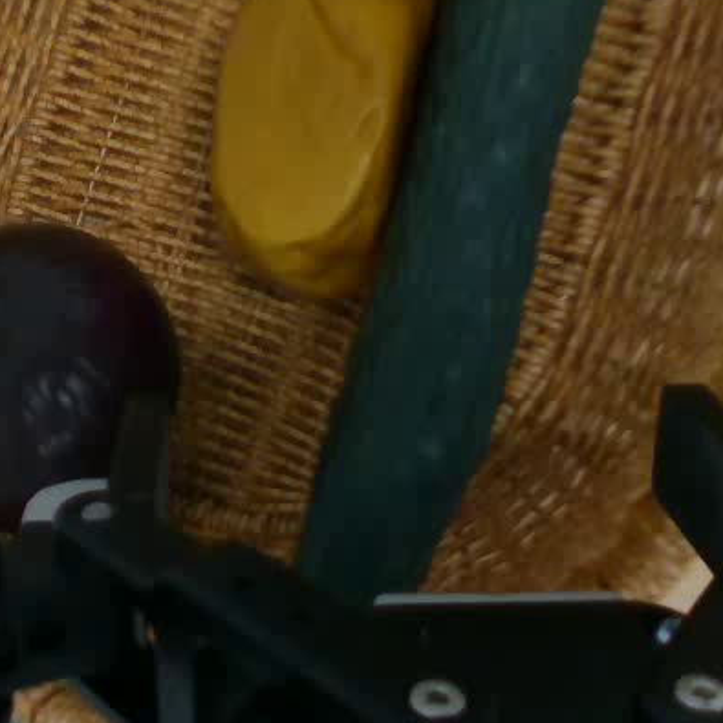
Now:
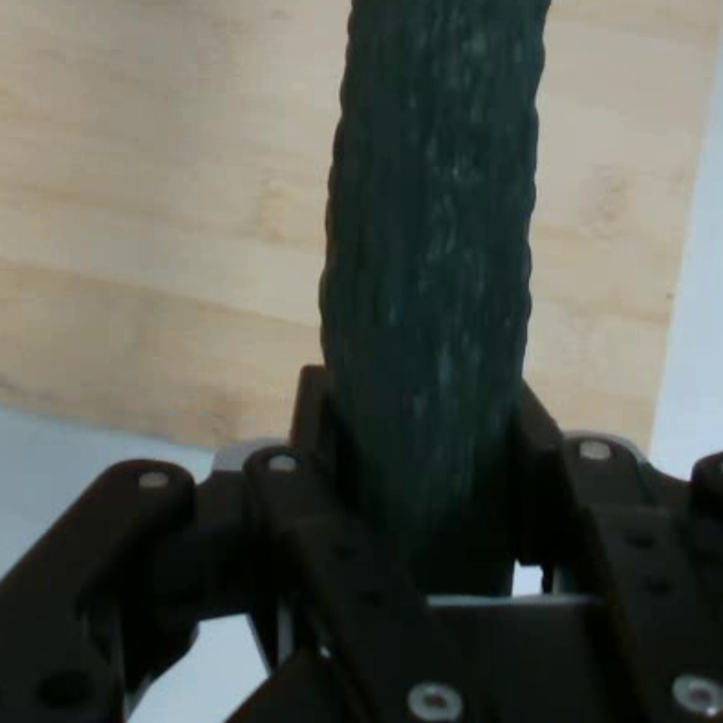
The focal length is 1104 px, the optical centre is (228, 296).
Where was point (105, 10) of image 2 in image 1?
out of view
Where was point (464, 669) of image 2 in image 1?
on the gripper
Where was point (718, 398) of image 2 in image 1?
out of view
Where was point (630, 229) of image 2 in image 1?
out of view
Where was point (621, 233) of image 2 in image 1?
out of view
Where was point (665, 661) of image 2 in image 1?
on the gripper
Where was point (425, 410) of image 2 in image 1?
moved
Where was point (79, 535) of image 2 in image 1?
on the gripper
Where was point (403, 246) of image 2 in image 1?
moved
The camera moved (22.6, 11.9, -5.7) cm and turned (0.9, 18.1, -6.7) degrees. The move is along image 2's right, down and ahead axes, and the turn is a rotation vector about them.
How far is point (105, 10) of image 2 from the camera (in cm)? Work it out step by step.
In image 1: out of view, so can't triangulate
Depth ≈ 36.8 cm
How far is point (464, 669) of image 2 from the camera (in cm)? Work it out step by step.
In image 1: it moves with the camera, so can't triangulate
Depth ≈ 9.8 cm
